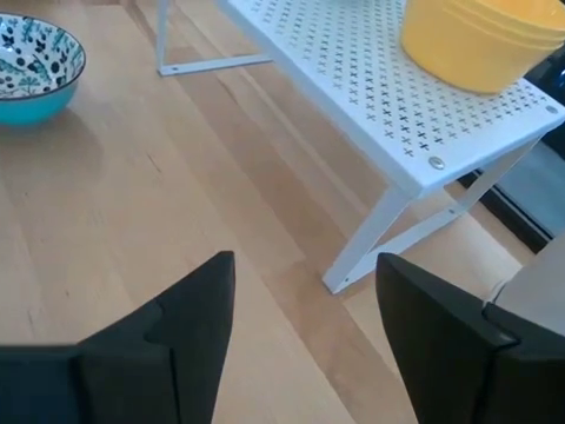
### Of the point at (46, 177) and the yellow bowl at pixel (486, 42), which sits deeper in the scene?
the point at (46, 177)

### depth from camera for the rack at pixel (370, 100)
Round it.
about 25 cm

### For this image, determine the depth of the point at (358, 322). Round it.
about 30 cm

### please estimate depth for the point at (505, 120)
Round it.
about 29 cm

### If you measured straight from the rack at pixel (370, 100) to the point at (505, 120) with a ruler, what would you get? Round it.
about 11 cm

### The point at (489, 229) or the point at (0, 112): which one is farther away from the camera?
the point at (489, 229)

